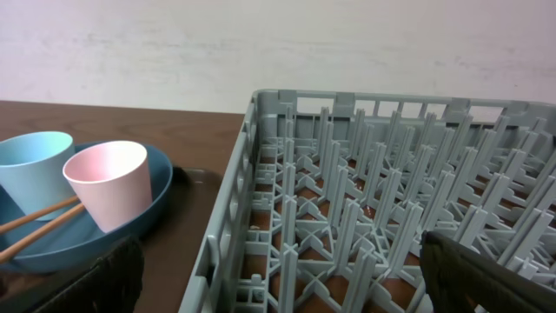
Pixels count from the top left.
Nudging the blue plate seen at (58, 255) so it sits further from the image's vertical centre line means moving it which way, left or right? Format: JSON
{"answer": "left"}
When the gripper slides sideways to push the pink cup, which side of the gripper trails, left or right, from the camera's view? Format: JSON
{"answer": "right"}
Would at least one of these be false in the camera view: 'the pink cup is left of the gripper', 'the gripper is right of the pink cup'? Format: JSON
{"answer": "no"}
